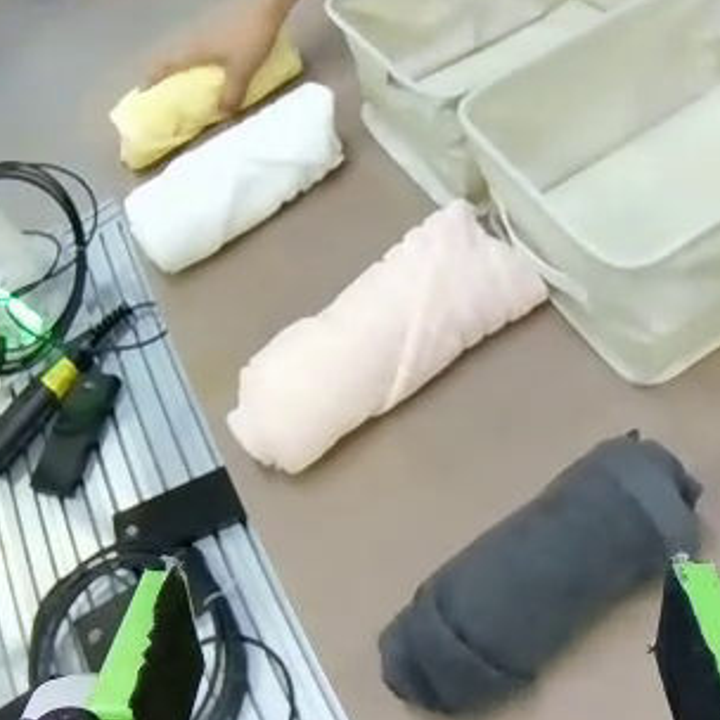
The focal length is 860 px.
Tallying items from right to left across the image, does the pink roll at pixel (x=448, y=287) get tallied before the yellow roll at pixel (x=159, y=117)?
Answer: yes
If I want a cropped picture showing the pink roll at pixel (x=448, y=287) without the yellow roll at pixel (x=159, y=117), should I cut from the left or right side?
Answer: left
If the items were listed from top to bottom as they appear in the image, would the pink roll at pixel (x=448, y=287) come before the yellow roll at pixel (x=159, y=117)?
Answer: no
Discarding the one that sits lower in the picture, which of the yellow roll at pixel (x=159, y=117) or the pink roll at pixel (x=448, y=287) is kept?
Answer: the yellow roll
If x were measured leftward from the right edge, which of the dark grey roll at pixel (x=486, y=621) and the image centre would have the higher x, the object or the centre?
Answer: the centre
